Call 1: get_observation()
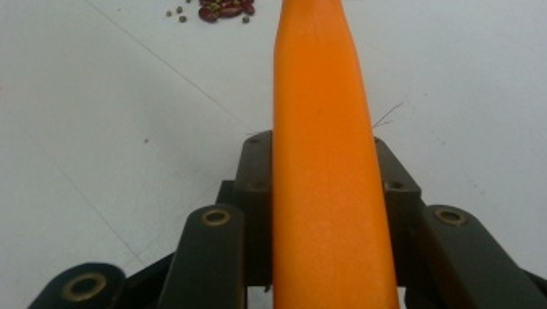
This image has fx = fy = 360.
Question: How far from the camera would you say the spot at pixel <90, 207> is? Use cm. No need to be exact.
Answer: About 19 cm

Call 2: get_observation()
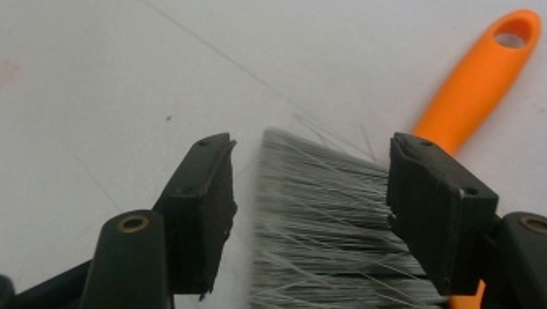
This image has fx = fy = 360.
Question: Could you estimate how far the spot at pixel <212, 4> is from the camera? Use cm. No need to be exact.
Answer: About 22 cm

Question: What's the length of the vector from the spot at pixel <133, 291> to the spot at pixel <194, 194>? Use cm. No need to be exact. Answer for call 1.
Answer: About 13 cm

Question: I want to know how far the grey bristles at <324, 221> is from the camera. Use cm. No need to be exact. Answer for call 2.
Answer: About 15 cm

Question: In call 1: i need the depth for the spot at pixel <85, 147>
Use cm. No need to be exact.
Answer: About 21 cm

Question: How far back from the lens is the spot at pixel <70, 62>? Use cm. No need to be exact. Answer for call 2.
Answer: About 21 cm

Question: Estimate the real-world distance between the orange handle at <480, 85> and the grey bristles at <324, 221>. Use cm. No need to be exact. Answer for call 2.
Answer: About 10 cm

